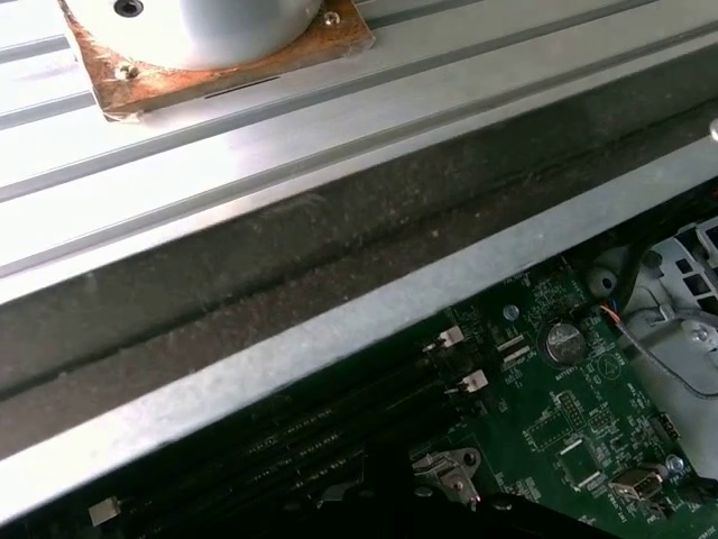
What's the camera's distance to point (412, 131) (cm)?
26.2
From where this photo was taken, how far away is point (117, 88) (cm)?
22.8
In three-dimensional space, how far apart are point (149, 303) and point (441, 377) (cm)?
16.4
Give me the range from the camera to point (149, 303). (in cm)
4.3
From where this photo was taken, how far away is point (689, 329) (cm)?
23.7
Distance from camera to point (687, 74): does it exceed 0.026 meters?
Yes.
